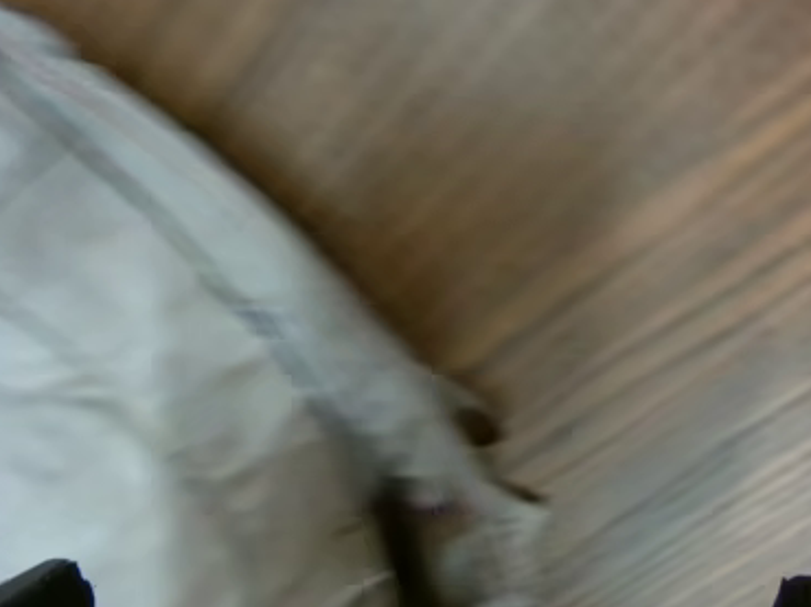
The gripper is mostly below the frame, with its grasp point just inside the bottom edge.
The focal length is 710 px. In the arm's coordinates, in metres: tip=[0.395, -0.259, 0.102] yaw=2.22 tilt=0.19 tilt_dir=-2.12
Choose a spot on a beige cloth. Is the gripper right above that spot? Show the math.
Beige cloth: at (64, 369)
Spot straight below the gripper: (461, 361)
Offset right in the picture ~ -0.112 m
Offset up in the picture ~ -0.003 m
Picture right, in the arm's axes = (cos(yaw), sin(yaw)) = (cos(2.22), sin(2.22)) = (-0.605, 0.797)
Picture up, in the arm's axes = (-sin(yaw), cos(yaw)) = (-0.797, -0.605)
Move = offset right * picture right + offset up * picture up = -0.112 * (-0.605, 0.797) + (-0.003) * (-0.797, -0.605) = (0.070, -0.087) m
Target = tip + move = (0.395, -0.259) + (0.070, -0.087) = (0.465, -0.346) m
Length of the move = sqrt(0.070**2 + (-0.087)**2) = 0.112 m
Lined up (within 0.02 m)? 0.112 >= 0.02, so no
